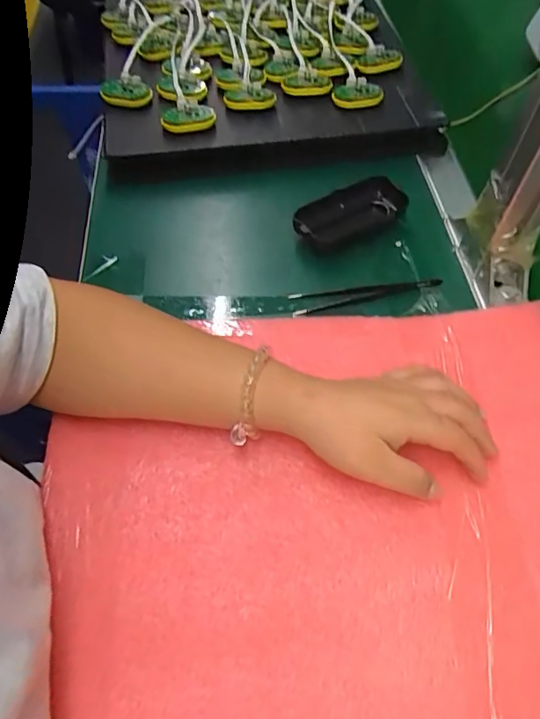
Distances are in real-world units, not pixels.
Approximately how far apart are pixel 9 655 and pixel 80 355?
169 mm

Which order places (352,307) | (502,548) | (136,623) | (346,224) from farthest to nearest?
(346,224), (352,307), (502,548), (136,623)

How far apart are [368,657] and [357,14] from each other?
722mm

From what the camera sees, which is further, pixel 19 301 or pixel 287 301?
pixel 287 301

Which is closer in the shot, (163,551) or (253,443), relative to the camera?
(163,551)

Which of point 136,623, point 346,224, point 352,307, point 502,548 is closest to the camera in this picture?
point 136,623

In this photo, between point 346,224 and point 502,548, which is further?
point 346,224

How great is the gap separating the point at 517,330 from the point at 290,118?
33.0cm

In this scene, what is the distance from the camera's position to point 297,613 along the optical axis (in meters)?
0.294

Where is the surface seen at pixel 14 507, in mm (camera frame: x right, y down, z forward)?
(-143, 83, 278)

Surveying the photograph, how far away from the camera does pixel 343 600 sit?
0.977 ft

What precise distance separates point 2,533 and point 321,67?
575 mm

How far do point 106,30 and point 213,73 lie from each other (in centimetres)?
16.7

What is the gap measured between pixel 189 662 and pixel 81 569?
85mm

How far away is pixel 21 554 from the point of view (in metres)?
0.270

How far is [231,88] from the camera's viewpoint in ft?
1.788

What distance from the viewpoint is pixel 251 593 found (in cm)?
29.9

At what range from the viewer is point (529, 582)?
12.12 inches

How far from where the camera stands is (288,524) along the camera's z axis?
1.055 ft

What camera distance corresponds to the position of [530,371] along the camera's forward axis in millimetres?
382

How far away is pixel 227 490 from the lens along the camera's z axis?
1.095ft

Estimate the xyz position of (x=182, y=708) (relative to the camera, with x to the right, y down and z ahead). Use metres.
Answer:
(-0.047, 0.188, 0.268)

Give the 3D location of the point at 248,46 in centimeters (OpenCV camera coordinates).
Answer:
(-2.6, -37.5, 59.4)
